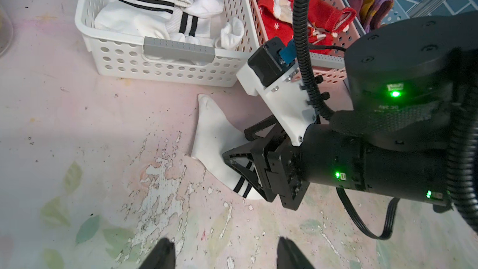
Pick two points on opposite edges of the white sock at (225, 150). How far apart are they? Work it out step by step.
Actual size ~ 7.3 cm
Edge pixels: (206, 168), (243, 135)
Size in the image = sqrt((243 - 206)**2 + (168 - 135)**2) = 50 px
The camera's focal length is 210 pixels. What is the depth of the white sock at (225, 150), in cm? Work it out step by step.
Depth = focal length * actual size / size in the image = 210 * 7.3 / 50 = 30.7 cm
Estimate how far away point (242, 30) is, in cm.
30.8
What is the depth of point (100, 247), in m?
0.21
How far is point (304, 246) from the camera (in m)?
0.28
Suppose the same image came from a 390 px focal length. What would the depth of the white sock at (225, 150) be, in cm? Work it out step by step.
Depth = focal length * actual size / size in the image = 390 * 7.3 / 50 = 56.9 cm
